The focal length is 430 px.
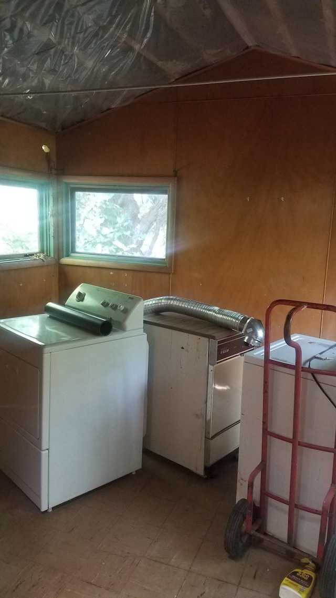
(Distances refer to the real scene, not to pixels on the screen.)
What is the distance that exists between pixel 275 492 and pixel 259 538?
0.26 m

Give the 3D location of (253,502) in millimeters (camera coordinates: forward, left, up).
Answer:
(1973, -393, -936)

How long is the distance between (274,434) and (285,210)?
1814 mm

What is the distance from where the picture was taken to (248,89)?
3.14m

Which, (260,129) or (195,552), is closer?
(195,552)

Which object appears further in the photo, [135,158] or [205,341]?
[135,158]

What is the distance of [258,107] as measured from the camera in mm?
3131

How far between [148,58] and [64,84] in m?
0.60

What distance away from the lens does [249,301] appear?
333 cm

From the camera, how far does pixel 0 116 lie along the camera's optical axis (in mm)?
3205

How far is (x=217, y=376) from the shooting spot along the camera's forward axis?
2.46 meters

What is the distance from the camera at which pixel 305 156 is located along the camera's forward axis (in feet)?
9.95

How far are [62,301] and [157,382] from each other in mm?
1704

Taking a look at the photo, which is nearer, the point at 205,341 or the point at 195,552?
the point at 195,552

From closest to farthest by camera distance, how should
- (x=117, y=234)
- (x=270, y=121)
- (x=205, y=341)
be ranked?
(x=205, y=341) < (x=270, y=121) < (x=117, y=234)

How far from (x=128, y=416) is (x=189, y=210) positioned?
1.72 m

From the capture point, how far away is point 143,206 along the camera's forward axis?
12.0ft

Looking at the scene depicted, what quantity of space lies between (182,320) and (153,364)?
335 mm

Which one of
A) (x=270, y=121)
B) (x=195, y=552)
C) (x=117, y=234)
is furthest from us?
(x=117, y=234)

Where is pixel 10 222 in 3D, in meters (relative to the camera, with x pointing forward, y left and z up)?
(3.53, 1.30, 0.63)

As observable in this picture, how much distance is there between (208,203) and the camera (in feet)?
11.0

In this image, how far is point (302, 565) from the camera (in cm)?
189

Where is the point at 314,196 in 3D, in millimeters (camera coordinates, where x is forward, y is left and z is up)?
(3039, -1039, 725)
